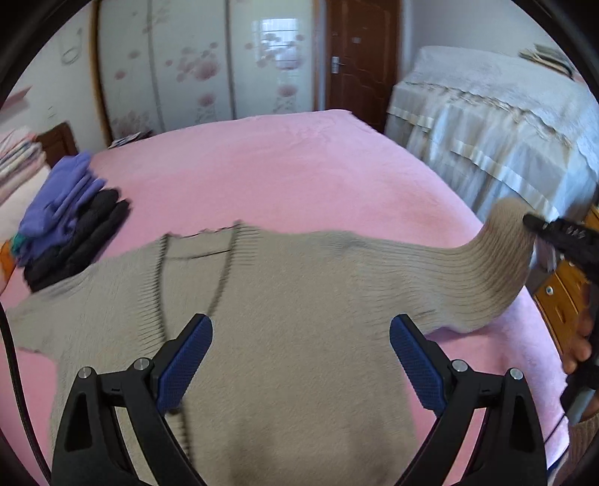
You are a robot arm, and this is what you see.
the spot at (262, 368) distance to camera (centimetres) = 22
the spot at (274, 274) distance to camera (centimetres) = 31
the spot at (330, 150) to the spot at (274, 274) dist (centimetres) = 51
